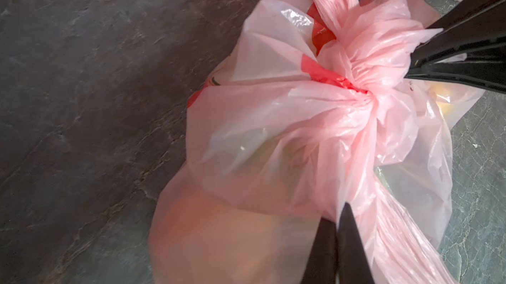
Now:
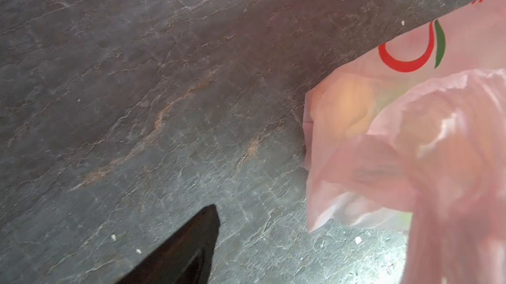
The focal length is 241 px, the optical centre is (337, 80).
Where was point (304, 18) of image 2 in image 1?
[145, 15]
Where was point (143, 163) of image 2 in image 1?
out of view
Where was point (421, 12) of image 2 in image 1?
out of view
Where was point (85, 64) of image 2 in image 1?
out of view
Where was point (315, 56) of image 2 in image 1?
[174, 75]
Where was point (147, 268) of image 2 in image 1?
out of view
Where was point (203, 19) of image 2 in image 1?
out of view
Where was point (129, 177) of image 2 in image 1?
out of view
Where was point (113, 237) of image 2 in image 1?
out of view
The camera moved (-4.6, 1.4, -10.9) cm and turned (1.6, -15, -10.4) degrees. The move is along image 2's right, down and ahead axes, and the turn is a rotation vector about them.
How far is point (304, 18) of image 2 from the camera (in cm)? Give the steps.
Match in image 1: (145, 15)
Lens distortion: small
With the camera's turn undone = (145, 15) rotated by (-1.6, 15, 10.4) degrees = (244, 7)
Shift in x = 244 - 304 = -60 px
Pixels from centre = 244 - 337 = -93 px
Depth = (focal length * move right - pixels from centre * move ahead) / shift = (241 * (-4.6) - (-93) * (-10.9)) / (-60) = (-1108.6 - 1013.7) / (-60) = -2122.3 / (-60) = 35.4 cm
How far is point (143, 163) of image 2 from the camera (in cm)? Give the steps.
Match in image 1: out of view, so can't triangulate
Estimated depth: about 27.1 cm
